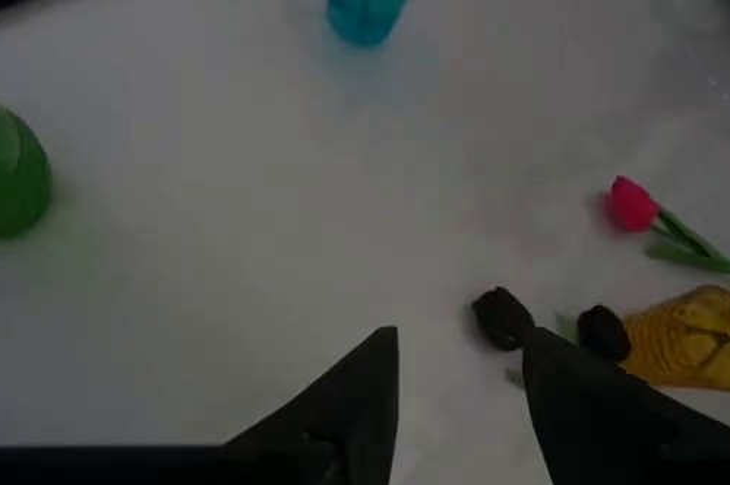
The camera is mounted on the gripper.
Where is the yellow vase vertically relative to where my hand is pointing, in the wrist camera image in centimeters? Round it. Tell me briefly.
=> I'd say 11 centimeters down.
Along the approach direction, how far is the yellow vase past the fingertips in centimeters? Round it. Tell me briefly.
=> 18 centimeters from the fingertips.
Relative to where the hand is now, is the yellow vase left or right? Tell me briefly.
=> Right, judging by the image.
